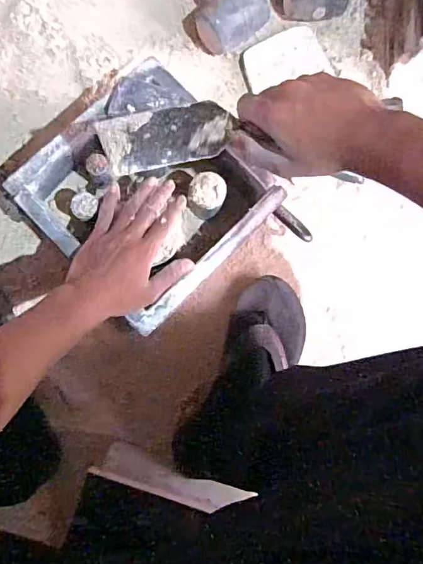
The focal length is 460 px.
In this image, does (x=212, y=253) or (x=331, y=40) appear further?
(x=331, y=40)

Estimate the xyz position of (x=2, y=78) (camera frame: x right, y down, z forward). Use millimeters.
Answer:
(-304, -296, 634)

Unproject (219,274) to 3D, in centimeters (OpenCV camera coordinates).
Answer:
(1.0, -1.1, 65.1)

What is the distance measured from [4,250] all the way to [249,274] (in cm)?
34.1

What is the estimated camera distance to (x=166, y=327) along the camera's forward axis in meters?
0.66

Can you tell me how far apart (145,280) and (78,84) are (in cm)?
35.0

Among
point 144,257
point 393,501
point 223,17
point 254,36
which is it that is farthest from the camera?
point 254,36

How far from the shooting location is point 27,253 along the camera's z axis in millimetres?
619

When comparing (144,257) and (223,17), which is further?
(223,17)

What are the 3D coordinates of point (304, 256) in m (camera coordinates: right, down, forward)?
(0.132, -0.038, 0.677)

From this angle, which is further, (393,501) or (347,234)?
(347,234)

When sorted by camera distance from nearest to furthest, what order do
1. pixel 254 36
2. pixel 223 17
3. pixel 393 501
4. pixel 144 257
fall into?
1. pixel 393 501
2. pixel 144 257
3. pixel 223 17
4. pixel 254 36

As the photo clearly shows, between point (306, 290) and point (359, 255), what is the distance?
0.363ft

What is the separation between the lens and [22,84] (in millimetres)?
635

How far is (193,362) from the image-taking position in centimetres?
66.1

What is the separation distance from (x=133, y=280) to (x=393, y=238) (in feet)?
1.37

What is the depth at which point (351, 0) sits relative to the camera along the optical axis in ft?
2.32

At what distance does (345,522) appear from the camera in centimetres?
40.7

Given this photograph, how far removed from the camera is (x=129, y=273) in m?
0.48

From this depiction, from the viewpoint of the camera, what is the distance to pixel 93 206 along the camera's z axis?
51.5cm

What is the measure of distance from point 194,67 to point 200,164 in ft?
0.57

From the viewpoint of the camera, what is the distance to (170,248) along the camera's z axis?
1.717 ft

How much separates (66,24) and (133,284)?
43.7 centimetres
